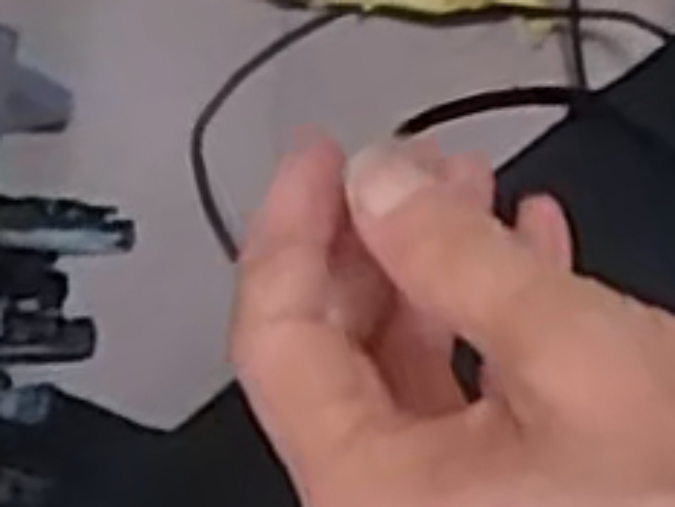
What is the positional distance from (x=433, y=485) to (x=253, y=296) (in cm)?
5.3

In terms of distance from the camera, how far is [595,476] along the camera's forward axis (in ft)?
0.879

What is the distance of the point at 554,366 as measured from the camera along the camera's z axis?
0.903 ft

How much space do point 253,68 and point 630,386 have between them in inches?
26.70

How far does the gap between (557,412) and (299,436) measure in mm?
44

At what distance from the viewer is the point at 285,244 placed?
0.314m

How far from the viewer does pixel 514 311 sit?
28.3cm

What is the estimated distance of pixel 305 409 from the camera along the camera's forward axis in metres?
0.292

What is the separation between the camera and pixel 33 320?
0.342 m

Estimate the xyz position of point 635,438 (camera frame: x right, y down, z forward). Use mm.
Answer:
(45, 28, 268)

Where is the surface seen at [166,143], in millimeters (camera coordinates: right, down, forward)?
(-89, -58, 931)

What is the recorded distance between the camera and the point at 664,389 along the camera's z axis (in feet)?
0.889

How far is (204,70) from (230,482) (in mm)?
525

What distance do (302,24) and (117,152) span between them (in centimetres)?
11.7

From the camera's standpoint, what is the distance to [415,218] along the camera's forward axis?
30.0 cm

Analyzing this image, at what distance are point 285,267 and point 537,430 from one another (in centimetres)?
6.0

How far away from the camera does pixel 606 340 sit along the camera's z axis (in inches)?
10.88

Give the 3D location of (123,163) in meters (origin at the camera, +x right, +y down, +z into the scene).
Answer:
(-0.111, -0.047, 0.928)
